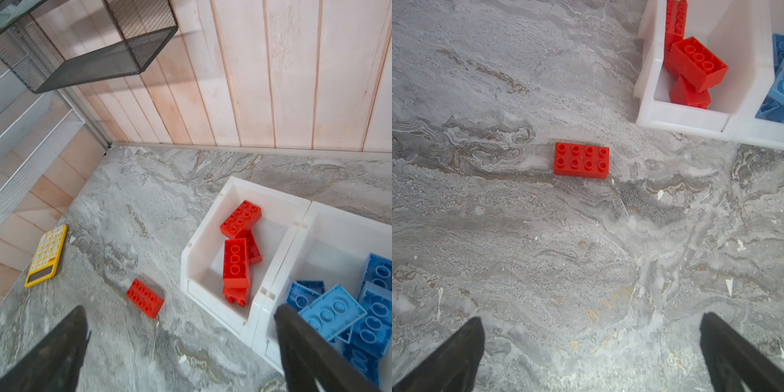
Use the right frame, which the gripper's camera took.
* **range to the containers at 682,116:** 25.8 centimeters.
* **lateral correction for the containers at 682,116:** Right 10.9 centimeters.
